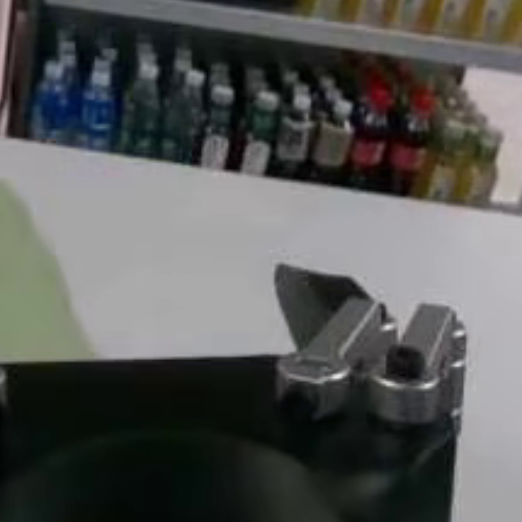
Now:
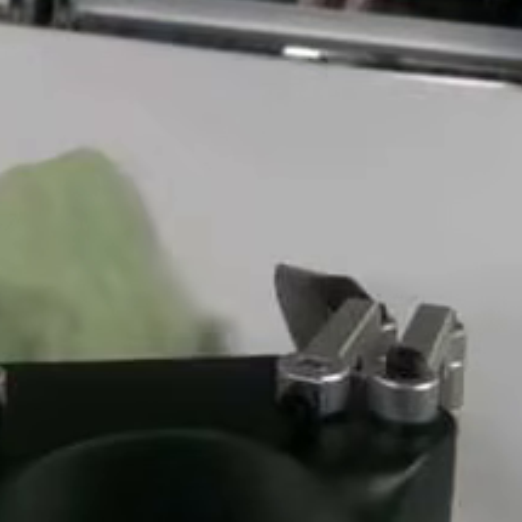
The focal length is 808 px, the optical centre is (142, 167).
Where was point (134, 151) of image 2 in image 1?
[24, 186]
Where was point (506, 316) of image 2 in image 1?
[213, 262]
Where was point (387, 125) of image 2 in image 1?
[174, 185]
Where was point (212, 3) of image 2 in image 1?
hidden
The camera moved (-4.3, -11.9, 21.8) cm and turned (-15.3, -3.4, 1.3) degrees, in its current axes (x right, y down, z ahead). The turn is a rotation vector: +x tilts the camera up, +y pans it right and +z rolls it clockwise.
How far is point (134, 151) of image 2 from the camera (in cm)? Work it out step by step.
Same point in image 1: (24, 186)
Lens distortion: small
Corrected for the turn = (24, 186) rotated by (15.3, 3.4, -1.3) degrees = (68, -31)
Disparity in y = -31 - 151 = -182 px
Pixels from centre = -31 - 167 = -198 px
Depth = (focal length * move down - pixels from centre * move ahead) / disparity = (808 * (-11.9) - (-198) * 21.8) / (-182) = (-9615.2 - (-4316.4)) / (-182) = -5298.8 / (-182) = 29.1 cm
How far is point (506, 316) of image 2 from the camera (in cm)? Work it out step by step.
Same point in image 1: (213, 262)
Lens distortion: small
Corrected for the turn = (213, 262) rotated by (15.3, 3.4, -1.3) degrees = (262, 43)
Disparity in y = 43 - 316 = -273 px
Pixels from centre = 43 - 167 = -124 px
Depth = (focal length * move down - pixels from centre * move ahead) / disparity = (808 * (-11.9) - (-124) * 21.8) / (-273) = (-9615.2 - (-2703.2)) / (-273) = -6912 / (-273) = 25.3 cm
